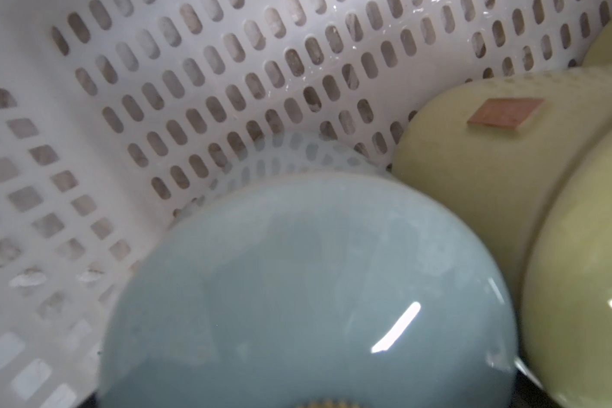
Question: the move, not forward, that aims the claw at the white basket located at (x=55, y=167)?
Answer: Shift it 0.093 m left and 0.042 m up.

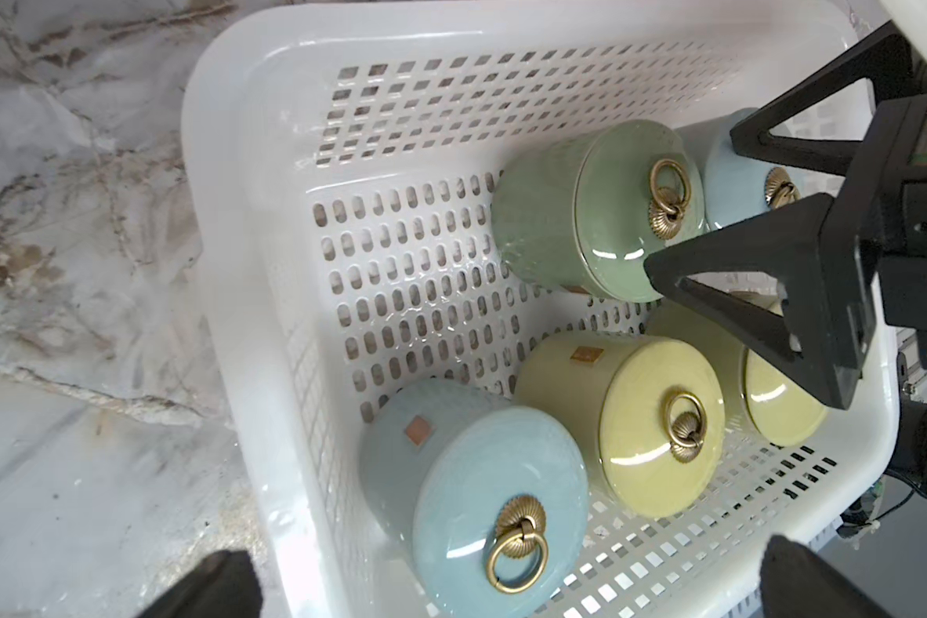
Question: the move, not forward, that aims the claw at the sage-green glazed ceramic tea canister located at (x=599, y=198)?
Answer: Shift it 0.038 m right and 0.012 m up.

